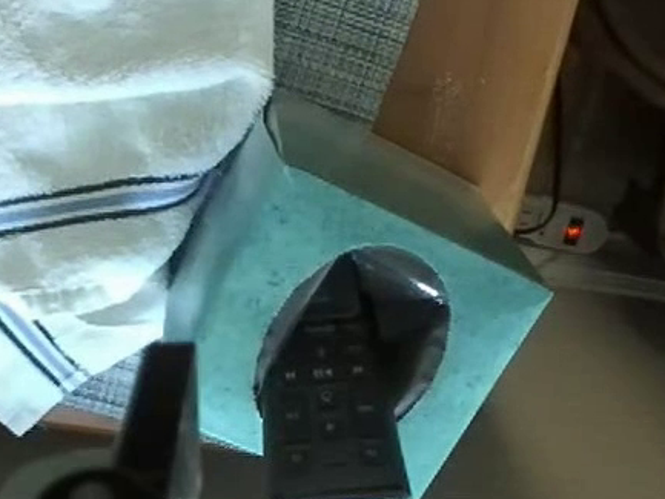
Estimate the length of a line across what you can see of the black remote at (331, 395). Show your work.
Physical size ≈ 5.3 cm
Edge pixels: (260, 401), (400, 391)
Size in the image = √((400 - 260)² + (401 - 391)²) = 140 px
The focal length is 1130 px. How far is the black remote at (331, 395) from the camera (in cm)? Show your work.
Depth = focal length · physical size / size in the image = 1130 · 5.3 / 140 = 42.8 cm
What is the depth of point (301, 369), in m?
0.42
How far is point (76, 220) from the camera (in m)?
0.49
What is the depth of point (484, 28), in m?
0.52
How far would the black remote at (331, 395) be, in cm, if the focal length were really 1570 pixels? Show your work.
Depth = focal length · physical size / size in the image = 1570 · 5.3 / 140 = 59.4 cm
